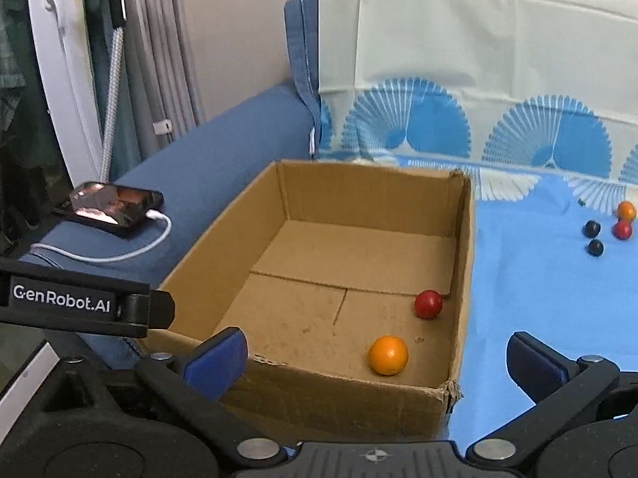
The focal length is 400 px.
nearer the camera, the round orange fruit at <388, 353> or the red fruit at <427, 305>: The round orange fruit
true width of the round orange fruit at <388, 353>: 39 mm
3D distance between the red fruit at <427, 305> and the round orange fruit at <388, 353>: 92 mm
